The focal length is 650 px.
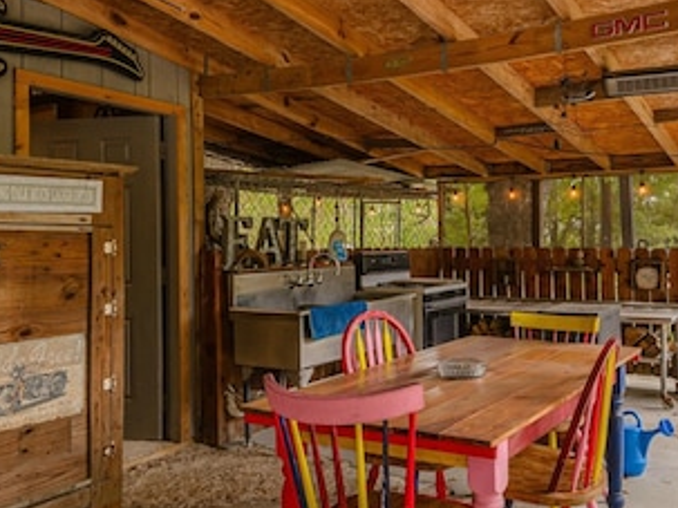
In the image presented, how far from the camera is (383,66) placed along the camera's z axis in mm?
4376

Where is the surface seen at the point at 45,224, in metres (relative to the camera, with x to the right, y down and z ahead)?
(-1.23, -0.13, 3.06)

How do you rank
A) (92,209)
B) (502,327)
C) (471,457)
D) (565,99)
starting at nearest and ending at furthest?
1. (471,457)
2. (92,209)
3. (565,99)
4. (502,327)

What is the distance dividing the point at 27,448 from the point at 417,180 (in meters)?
5.66

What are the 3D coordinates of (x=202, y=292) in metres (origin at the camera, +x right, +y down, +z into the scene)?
(-0.98, 0.28, 5.13)

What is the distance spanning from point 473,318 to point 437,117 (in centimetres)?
216

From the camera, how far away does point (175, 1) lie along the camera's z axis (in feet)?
14.0

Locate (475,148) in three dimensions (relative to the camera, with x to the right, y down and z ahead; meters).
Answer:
(1.61, -1.23, 7.40)

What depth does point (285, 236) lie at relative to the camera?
20.2 feet

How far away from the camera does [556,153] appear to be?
24.5 ft

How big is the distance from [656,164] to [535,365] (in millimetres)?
5184

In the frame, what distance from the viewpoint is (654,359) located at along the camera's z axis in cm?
611

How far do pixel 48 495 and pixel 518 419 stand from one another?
2.12 m

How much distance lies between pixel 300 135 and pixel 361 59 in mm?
3195

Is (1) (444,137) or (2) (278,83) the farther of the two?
(1) (444,137)

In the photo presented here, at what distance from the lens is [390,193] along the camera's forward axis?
8.29m

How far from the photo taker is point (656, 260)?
6319 millimetres

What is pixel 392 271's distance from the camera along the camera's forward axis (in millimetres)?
6802

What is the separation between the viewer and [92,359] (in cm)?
323

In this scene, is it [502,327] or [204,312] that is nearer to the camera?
[204,312]

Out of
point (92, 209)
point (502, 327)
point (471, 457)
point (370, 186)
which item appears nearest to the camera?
point (471, 457)

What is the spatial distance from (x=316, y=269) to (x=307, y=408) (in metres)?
4.08

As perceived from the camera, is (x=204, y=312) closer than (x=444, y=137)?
Yes
